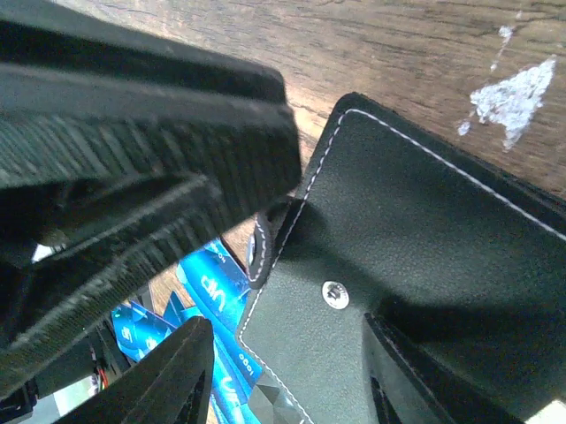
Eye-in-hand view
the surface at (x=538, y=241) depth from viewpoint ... 7 centimetres
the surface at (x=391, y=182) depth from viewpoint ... 9 centimetres
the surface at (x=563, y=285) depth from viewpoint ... 7 centimetres
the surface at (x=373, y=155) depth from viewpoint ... 9 centimetres
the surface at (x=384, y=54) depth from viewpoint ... 10 centimetres
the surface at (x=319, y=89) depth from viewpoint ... 12 centimetres
